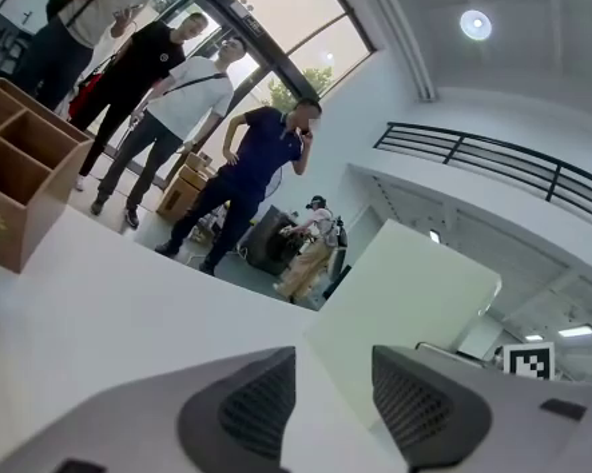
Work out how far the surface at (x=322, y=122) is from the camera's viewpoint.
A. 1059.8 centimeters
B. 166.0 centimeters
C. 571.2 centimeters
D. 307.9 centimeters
D
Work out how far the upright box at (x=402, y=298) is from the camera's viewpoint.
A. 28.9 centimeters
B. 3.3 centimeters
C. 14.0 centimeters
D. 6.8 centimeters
A
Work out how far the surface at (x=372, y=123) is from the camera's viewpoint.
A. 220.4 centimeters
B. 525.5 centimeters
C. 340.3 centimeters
C
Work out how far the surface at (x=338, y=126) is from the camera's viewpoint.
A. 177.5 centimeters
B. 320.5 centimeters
B
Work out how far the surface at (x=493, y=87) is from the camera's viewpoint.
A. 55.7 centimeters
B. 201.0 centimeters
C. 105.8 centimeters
B
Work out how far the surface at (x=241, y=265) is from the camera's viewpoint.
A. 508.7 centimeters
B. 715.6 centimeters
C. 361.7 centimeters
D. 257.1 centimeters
D
